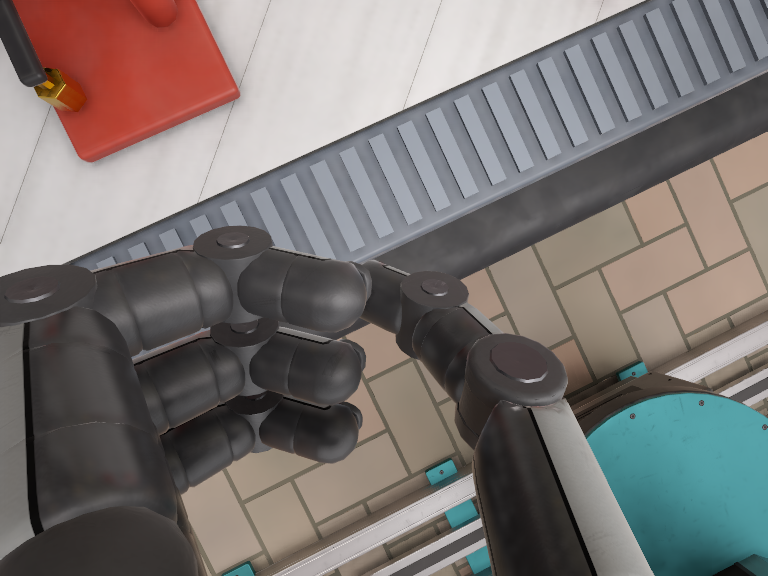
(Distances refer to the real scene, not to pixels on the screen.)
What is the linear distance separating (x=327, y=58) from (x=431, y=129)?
0.305ft

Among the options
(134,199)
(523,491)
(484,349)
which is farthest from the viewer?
(134,199)

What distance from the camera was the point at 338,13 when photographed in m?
0.308

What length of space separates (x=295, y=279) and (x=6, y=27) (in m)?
0.300

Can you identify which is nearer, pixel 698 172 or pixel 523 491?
pixel 523 491

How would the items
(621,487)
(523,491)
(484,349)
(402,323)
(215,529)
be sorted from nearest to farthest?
(523,491) < (484,349) < (402,323) < (621,487) < (215,529)

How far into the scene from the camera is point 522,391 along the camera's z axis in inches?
3.33

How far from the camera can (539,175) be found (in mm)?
323

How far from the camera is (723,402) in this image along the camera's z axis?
599 millimetres

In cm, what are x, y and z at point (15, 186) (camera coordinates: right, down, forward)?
(-26.1, -7.2, 29.4)

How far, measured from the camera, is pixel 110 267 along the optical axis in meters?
0.075

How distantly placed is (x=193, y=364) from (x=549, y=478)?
0.240 ft

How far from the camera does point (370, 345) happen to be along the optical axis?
0.813 metres

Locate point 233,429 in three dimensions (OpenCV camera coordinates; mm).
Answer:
(-38, 36, 105)

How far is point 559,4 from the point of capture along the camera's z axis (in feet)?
1.050

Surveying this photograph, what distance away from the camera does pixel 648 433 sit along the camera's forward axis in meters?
0.592

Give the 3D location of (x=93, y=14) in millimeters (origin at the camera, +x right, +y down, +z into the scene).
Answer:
(-199, -187, 284)

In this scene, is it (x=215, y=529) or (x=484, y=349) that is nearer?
(x=484, y=349)

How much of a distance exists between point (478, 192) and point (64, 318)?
0.294 metres

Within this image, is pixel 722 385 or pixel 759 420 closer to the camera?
pixel 759 420

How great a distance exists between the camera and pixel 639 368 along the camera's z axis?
0.840 metres

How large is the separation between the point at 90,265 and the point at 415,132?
25.7 centimetres

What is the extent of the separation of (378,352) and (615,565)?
2.503 feet
